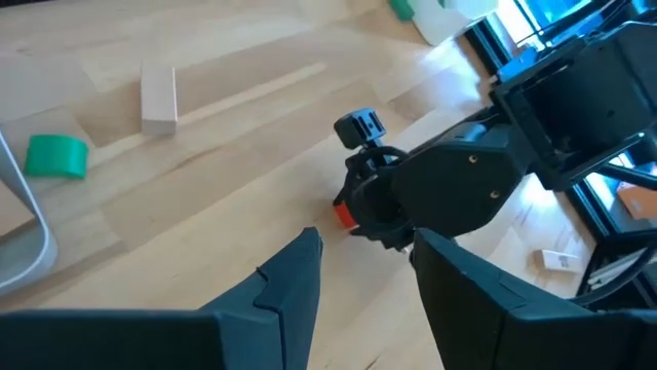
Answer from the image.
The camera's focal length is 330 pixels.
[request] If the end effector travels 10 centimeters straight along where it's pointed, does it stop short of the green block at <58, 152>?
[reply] yes
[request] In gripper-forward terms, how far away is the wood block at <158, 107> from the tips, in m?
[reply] ~0.210 meters
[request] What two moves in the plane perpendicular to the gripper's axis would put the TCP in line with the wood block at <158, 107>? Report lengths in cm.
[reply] 16.8 centimeters left and 2.2 centimeters up
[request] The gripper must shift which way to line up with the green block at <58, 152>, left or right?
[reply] left
